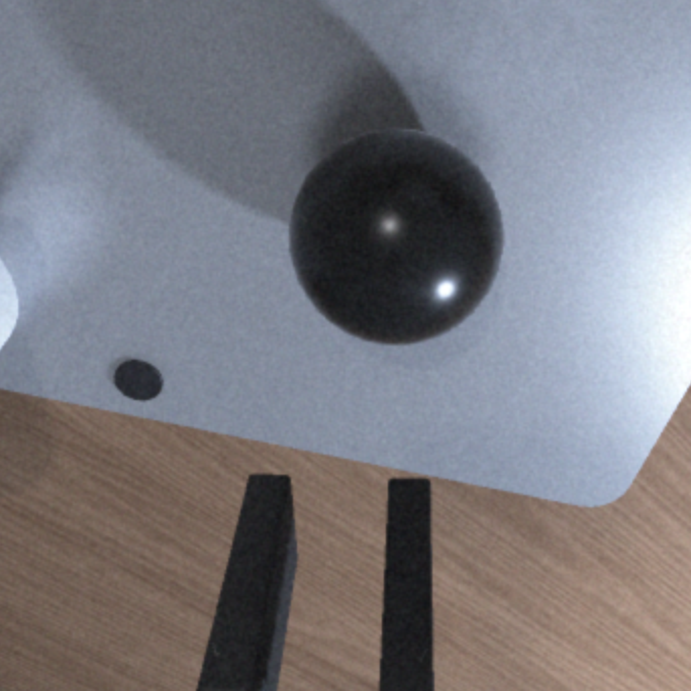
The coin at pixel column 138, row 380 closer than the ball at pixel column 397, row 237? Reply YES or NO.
NO
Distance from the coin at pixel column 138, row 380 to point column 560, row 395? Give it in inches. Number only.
6.7
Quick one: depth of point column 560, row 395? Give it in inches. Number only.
12.5
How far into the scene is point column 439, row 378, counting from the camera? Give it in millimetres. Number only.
318
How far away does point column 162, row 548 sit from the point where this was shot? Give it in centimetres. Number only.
38.4
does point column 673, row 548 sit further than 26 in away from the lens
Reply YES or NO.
NO
